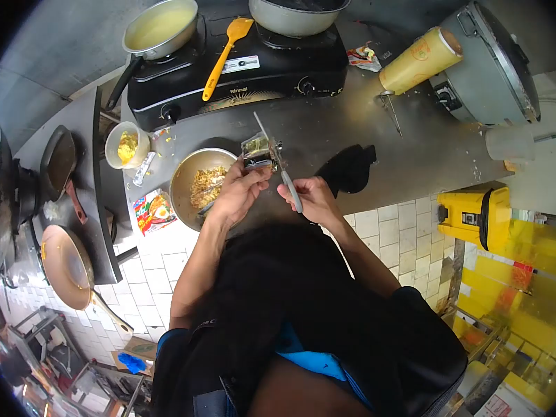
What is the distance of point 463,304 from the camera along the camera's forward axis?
1471 mm

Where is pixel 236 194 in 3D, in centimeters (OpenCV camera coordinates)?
(-7.0, -2.4, 36.0)

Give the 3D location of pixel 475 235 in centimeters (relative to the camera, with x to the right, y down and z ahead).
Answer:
(145.7, 18.8, 106.8)

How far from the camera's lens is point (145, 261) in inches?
49.04

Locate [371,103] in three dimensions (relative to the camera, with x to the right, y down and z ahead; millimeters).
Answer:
(290, -337, 572)

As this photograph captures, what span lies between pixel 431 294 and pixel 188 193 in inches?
83.27

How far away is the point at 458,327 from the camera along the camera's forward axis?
137.5 cm

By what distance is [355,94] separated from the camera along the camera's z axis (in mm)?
565

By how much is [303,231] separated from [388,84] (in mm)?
537

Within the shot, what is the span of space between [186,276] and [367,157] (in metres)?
0.544

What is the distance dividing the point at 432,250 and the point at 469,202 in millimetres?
571

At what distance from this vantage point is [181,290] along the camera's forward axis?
0.355 metres

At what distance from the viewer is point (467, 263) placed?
4.806 ft

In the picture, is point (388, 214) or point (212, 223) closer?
point (212, 223)

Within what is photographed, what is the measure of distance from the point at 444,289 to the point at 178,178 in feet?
7.601

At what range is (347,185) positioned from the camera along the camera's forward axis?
551 mm

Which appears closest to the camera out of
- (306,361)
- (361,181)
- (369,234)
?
(306,361)

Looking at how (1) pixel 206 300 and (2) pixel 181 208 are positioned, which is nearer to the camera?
(1) pixel 206 300

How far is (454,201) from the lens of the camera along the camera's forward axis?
1.265m

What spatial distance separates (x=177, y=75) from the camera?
1.386 ft

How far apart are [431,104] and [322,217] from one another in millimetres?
695

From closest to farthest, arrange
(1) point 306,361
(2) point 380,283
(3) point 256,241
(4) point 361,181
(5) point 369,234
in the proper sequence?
(1) point 306,361, (2) point 380,283, (3) point 256,241, (4) point 361,181, (5) point 369,234
